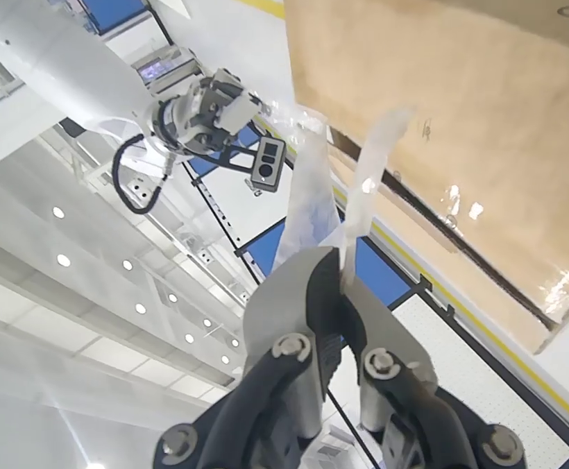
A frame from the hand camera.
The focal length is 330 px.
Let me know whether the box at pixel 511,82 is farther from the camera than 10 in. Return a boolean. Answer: False
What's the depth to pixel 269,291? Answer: About 4.5 in.
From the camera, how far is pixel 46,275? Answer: About 221.6 in from the camera.
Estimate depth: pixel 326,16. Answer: 9.9 in.
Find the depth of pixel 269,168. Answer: About 17.9 in from the camera.
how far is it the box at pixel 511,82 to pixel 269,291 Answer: It's about 5.5 in.
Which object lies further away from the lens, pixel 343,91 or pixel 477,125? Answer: It would be pixel 343,91.
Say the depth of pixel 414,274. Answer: Depth: 100.7 in.
